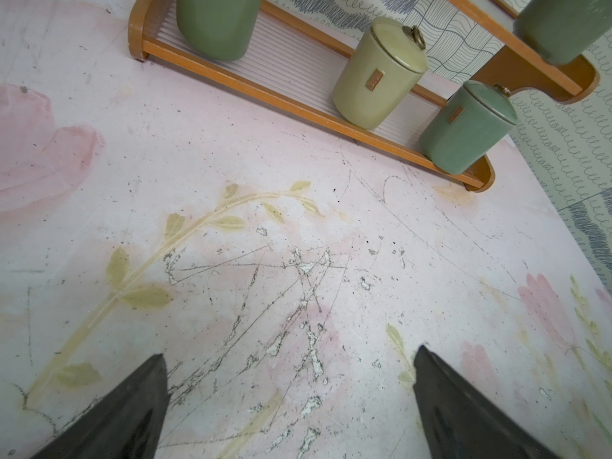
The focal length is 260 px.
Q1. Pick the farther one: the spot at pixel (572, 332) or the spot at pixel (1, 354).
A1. Out of the spot at pixel (572, 332) and the spot at pixel (1, 354), the one further from the camera is the spot at pixel (572, 332).

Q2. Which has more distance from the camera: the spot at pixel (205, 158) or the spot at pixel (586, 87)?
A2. Given the spot at pixel (586, 87) and the spot at pixel (205, 158), the farther one from the lens is the spot at pixel (586, 87).

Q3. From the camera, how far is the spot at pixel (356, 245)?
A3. The depth at the spot at pixel (356, 245) is 27.1 centimetres.

